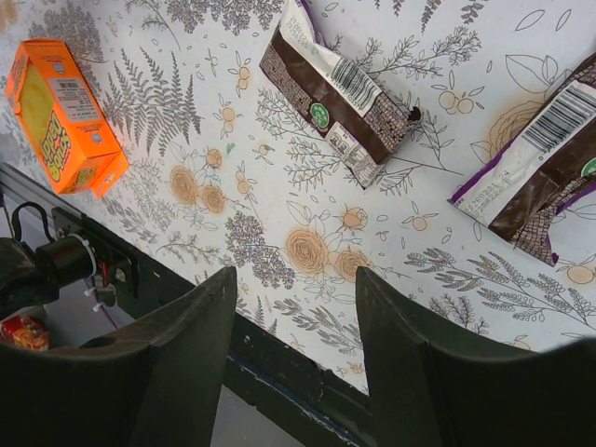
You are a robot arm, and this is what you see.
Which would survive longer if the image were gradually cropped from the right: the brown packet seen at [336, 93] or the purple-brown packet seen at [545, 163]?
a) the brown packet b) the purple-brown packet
a
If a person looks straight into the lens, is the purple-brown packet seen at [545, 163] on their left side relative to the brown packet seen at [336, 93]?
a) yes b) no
a
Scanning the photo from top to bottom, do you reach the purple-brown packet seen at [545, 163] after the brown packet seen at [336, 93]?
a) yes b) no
a
